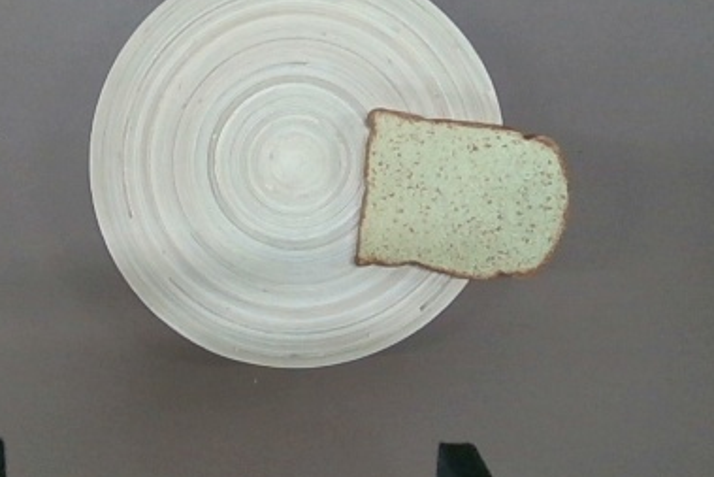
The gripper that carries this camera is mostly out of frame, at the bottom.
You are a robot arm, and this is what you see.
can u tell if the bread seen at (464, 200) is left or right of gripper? Right.
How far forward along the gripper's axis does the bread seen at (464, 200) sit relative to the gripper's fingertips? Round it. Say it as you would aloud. Thirty-five centimetres.
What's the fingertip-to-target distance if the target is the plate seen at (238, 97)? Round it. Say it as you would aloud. Forty centimetres.
